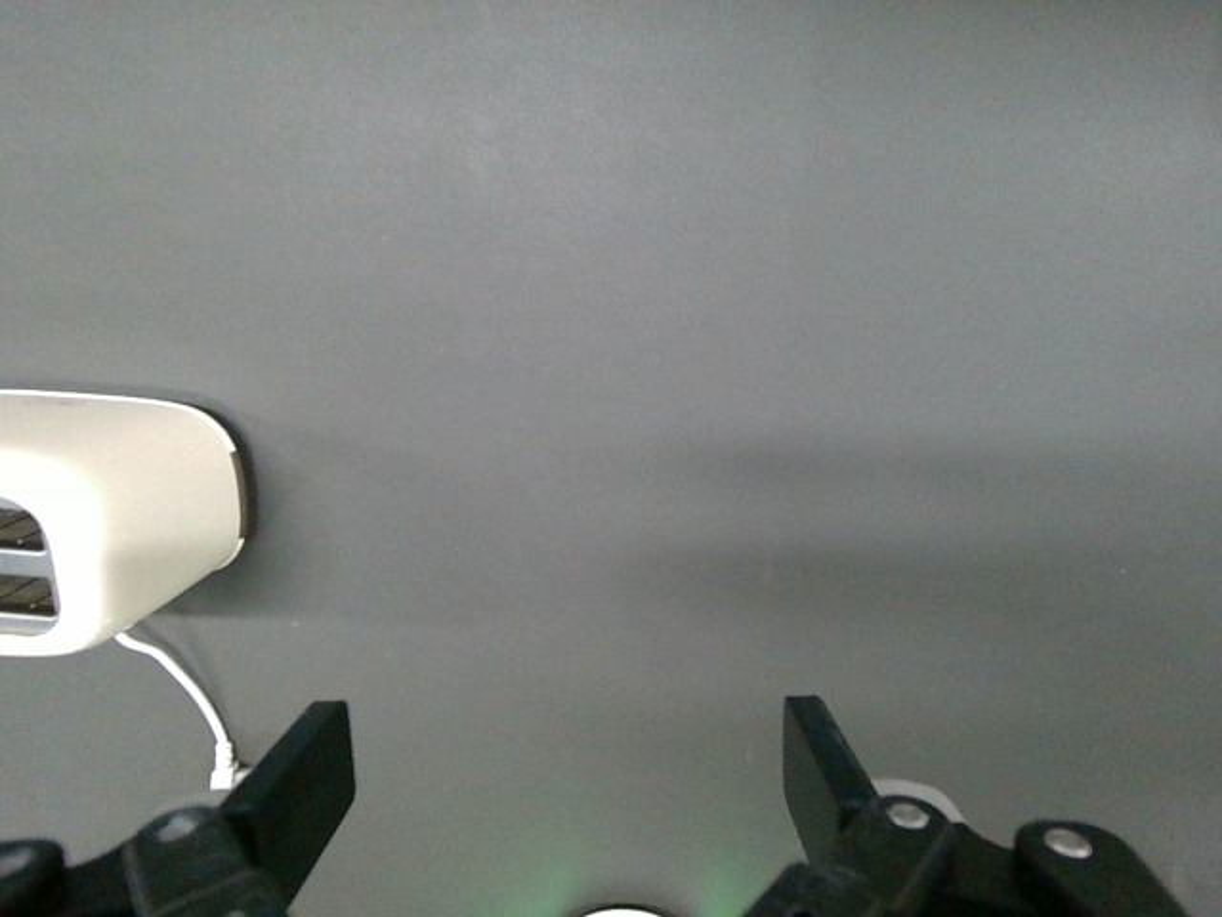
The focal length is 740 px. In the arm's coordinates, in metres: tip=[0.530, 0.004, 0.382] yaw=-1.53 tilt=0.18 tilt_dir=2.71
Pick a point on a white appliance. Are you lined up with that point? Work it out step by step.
White appliance: pixel (105, 516)
Where the gripper would land: (645, 422)
Error right in the picture ≈ -0.308 m
Error up in the picture ≈ -0.026 m
Picture right, in the arm's axes = (cos(yaw), sin(yaw)) = (cos(-1.53), sin(-1.53)) = (0.041, -0.999)
Picture up, in the arm's axes = (-sin(yaw), cos(yaw)) = (0.999, 0.041)
Move = error right × picture right + error up × picture up = -0.308 × (0.041, -0.999) + (-0.026) × (0.999, 0.041) = (-0.039, 0.307) m
New position = tip + move = (0.530, 0.004) + (-0.039, 0.307) = (0.491, 0.311) m
Length of the move = √((-0.039)² + 0.307²) = 0.309 m
Lined up (within 0.02 m)? 0.309 ≥ 0.02, so no
